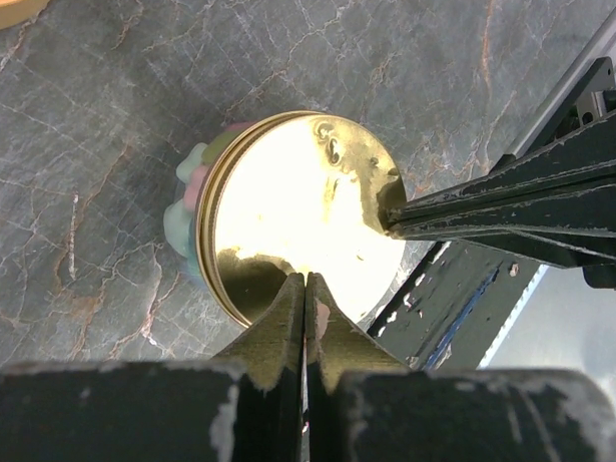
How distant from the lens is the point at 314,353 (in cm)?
8.2

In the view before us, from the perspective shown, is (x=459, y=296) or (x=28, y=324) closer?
(x=28, y=324)

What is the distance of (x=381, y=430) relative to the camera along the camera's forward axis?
0.031 metres

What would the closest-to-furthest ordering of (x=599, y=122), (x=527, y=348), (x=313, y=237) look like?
(x=599, y=122), (x=313, y=237), (x=527, y=348)

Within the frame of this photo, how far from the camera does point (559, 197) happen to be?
12.9cm

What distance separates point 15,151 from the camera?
153 mm

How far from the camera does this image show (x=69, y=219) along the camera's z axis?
166 millimetres

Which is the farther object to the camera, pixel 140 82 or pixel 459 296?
pixel 459 296

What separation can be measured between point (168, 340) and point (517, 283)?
29.6cm

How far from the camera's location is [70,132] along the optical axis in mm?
162

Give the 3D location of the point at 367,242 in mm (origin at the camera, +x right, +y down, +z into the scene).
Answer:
(23, 4, 167)

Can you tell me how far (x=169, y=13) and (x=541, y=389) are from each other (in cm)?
19.1

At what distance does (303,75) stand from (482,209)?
4.74 inches

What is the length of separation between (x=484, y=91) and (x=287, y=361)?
29.5cm

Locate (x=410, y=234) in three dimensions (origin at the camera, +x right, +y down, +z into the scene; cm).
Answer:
(3.8, 0.1, 15.9)

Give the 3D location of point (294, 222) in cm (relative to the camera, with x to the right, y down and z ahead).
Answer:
(-0.4, -0.3, 14.9)

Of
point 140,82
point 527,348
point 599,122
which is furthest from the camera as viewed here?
point 527,348

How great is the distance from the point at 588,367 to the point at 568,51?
35.4 centimetres

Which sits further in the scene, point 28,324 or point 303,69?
point 303,69

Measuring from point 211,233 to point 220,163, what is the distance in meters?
0.022

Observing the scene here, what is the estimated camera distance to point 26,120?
15.3 cm

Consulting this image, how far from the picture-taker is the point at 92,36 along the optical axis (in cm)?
16.2

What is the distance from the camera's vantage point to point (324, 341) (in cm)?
8.7
